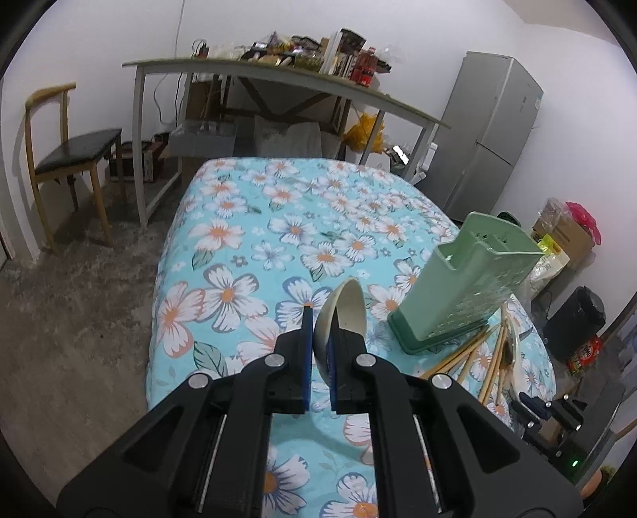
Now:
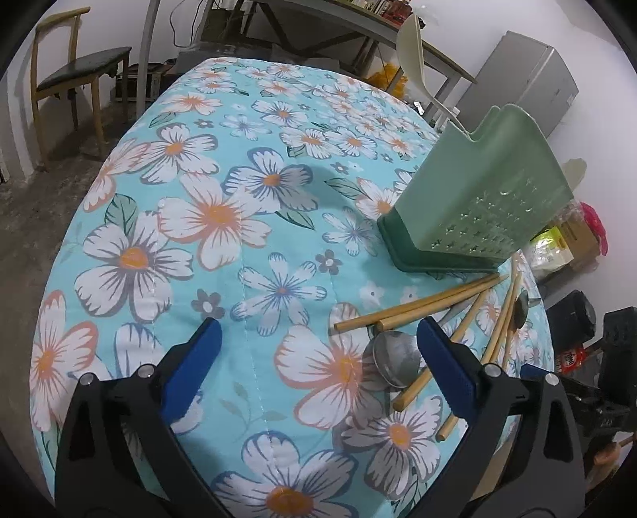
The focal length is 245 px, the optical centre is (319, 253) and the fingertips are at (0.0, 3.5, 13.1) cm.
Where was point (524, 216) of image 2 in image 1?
[500, 290]
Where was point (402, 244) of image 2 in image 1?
[408, 337]
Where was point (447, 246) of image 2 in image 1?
[440, 331]
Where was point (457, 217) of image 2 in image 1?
[445, 317]
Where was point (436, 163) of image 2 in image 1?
[427, 281]
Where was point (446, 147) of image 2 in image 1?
[434, 269]
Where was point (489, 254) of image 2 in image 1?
[477, 318]
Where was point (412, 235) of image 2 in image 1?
[414, 332]
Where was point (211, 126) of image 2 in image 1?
[246, 262]
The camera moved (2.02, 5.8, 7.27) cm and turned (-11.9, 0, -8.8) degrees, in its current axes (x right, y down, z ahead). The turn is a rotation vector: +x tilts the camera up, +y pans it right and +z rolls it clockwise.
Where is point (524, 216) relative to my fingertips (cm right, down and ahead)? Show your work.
In image 1: (500, 290)
Lens distortion: too large to triangulate
Depth by eye ~ 16.0 cm
Right of the camera ~ 18.3 cm
Down from the camera ~ -3.3 cm
Offset = (right, down, depth) - fingertips = (18.3, -3.3, 16.0) - (0.0, 3.5, 13.1) = (18.3, -6.8, 2.9) cm
Between the fingers? no
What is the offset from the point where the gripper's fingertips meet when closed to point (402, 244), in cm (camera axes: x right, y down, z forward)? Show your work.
In image 1: (408, 337)
Lens distortion: too large to triangulate
Depth by eye ~ 17.8 cm
Right of the camera ~ 6.2 cm
Down from the camera ~ -0.6 cm
Offset = (right, down, depth) - fingertips = (6.2, -0.6, 17.8) - (0.0, 3.5, 13.1) = (6.2, -4.1, 4.7) cm
Between the fingers? no
